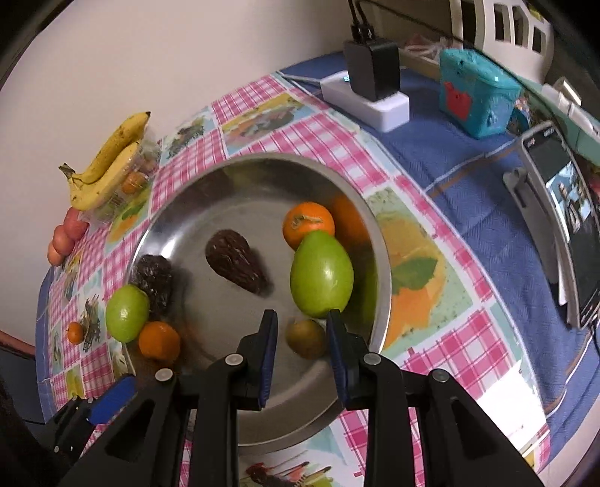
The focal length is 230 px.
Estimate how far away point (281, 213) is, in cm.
18.8
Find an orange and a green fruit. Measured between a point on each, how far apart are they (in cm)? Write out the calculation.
Orange: pixel (159, 342), depth ≈ 14.6 cm
Green fruit: pixel (321, 276), depth ≈ 12.3 cm
Offset across the image ≈ 13.3 cm
Depth offset = 14.6 - 12.3 = 2.3 cm
Total distance = sqrt(offset across the image^2 + depth offset^2) = sqrt(13.3^2 + 2.3^2) = 13.5 cm
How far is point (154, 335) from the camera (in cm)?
14.7
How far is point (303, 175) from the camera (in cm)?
16.6
